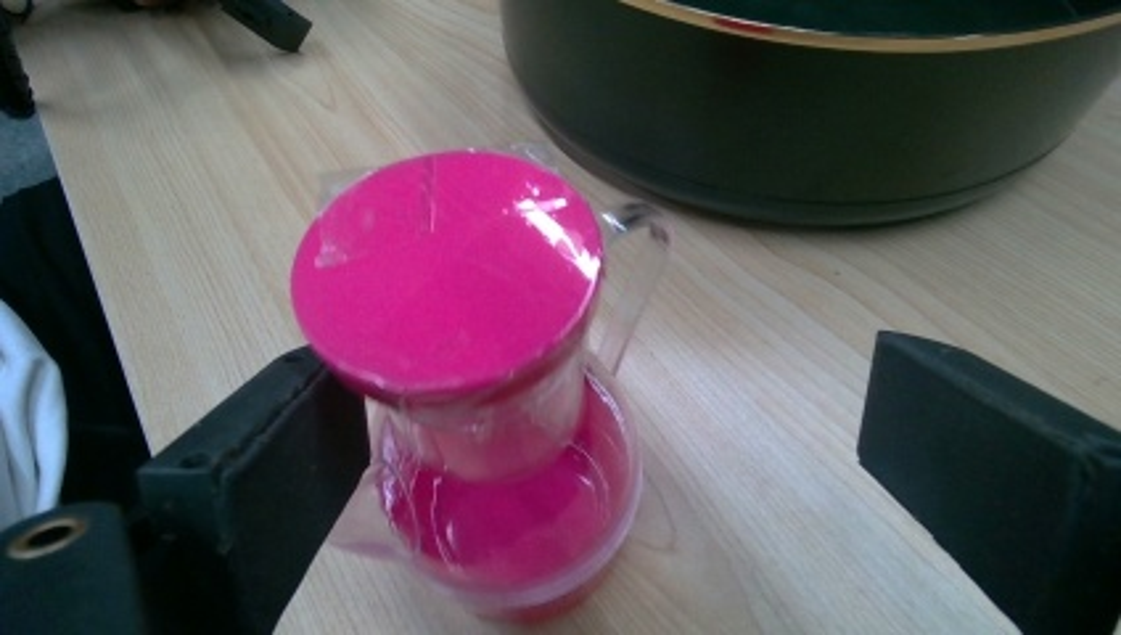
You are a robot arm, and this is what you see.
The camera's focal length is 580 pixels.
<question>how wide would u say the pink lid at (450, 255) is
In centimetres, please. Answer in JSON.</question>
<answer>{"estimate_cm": 4}</answer>
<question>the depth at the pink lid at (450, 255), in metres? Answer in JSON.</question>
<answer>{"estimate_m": 0.08}</answer>
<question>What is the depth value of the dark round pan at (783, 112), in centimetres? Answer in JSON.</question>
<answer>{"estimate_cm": 18}</answer>
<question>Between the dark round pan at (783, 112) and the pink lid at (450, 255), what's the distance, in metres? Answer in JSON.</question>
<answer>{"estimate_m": 0.15}</answer>
